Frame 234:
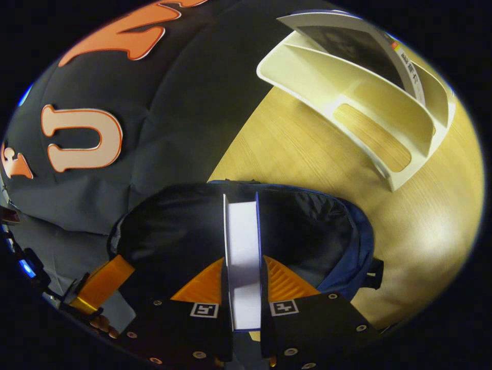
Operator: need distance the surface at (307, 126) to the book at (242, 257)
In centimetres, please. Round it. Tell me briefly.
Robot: Close to 34 cm.
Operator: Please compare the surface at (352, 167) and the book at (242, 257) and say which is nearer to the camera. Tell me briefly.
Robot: The book at (242, 257) is in front.
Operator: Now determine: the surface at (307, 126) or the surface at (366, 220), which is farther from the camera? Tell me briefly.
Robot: The surface at (307, 126) is deeper.
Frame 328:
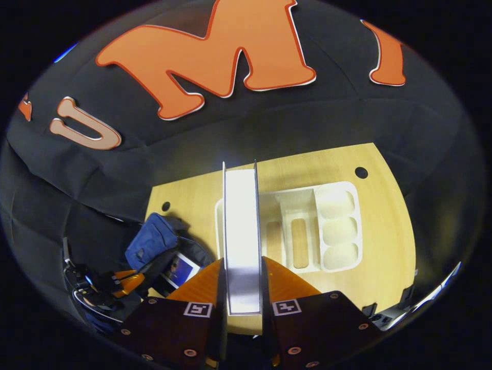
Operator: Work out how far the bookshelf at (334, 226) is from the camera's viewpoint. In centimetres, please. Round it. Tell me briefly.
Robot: Close to 33 cm.
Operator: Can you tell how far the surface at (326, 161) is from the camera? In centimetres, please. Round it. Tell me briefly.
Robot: That's 58 cm.
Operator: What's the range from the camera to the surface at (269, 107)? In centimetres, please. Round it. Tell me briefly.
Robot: I'd say 35 cm.
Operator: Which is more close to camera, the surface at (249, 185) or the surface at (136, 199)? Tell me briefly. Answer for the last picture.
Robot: The surface at (249, 185) is closest.
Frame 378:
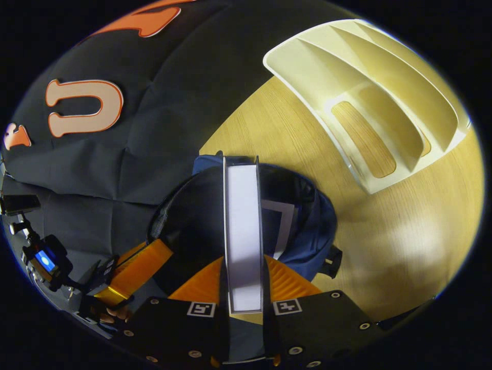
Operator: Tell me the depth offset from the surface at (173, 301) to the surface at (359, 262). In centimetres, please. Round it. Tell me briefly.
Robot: Something like 15 cm.
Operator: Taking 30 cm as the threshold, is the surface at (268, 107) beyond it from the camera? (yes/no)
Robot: yes
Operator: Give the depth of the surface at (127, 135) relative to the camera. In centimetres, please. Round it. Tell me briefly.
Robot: Looks like 45 cm.
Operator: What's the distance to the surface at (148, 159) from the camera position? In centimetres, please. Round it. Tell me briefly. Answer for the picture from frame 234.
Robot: It's about 48 cm away.
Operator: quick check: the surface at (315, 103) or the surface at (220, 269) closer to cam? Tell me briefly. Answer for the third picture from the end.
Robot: The surface at (220, 269) is closest.
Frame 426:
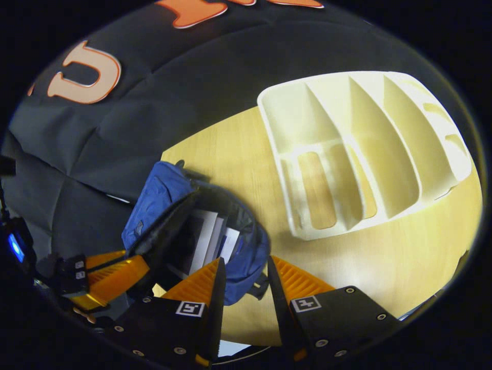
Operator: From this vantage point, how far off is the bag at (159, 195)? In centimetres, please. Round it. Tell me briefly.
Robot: 34 cm from the camera.
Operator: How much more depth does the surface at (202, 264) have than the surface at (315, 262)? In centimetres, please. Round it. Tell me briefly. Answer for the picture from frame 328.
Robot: The surface at (202, 264) is farther by 8 cm.
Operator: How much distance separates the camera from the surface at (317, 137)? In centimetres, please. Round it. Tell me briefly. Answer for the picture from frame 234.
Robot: I'd say 32 cm.
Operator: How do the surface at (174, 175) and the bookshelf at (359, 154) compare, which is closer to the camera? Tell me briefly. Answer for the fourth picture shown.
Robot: It looks like the bookshelf at (359, 154) is nearer.
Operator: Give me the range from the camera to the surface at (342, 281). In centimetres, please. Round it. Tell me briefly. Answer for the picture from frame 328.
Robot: Somewhere near 36 cm.
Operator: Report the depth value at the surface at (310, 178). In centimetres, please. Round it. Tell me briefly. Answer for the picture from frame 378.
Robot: The camera is 31 cm from the surface at (310, 178).
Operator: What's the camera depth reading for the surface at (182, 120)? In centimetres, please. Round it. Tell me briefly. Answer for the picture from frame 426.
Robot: Approximately 48 cm.
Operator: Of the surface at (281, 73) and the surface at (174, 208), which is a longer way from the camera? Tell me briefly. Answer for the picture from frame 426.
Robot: The farther one is the surface at (281, 73).
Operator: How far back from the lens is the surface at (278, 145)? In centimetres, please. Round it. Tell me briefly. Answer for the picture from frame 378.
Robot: Its depth is about 38 cm.
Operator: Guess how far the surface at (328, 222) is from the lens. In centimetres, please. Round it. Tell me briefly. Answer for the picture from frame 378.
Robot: I'd say 24 cm.
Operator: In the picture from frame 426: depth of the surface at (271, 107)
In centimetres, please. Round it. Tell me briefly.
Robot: Depth: 23 cm.
